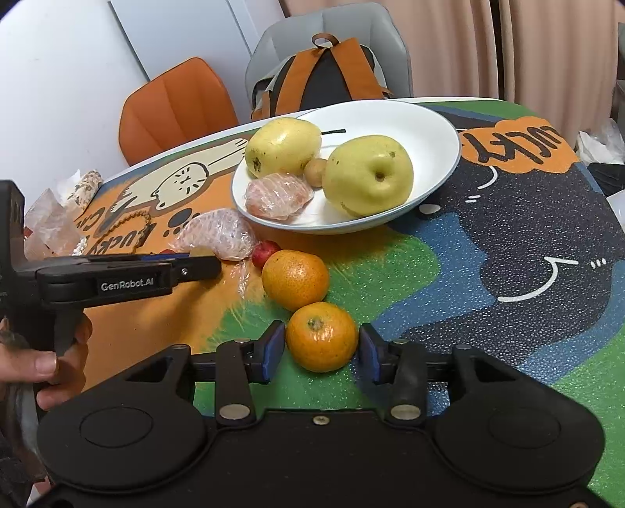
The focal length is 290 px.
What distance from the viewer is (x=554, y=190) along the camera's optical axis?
0.638 feet

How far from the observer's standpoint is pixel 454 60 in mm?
1082

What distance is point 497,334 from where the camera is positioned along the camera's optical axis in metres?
0.145

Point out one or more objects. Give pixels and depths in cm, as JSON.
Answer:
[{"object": "small orange", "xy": [321, 336], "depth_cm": 12.9}, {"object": "orange chair", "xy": [176, 110], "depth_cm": 91.9}, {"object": "backpack", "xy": [328, 74], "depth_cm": 58.9}]

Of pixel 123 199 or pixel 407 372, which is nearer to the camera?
pixel 407 372

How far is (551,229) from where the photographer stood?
174mm

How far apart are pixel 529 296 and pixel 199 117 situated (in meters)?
1.127

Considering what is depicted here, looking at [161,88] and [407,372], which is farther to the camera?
[161,88]

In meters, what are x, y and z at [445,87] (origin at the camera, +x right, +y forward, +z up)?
(0.633, 1.201, 0.868)

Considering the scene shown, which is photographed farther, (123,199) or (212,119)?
(212,119)

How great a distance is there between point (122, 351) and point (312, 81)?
0.657 metres

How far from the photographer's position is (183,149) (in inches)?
19.68

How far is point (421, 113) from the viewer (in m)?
0.253

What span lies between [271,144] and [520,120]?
0.306 metres

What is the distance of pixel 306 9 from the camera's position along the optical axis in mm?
1012

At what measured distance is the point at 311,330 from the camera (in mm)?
131

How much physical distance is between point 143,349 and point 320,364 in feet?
0.580

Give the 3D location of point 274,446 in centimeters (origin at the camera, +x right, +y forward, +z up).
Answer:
(-0.9, 4.7, -3.7)
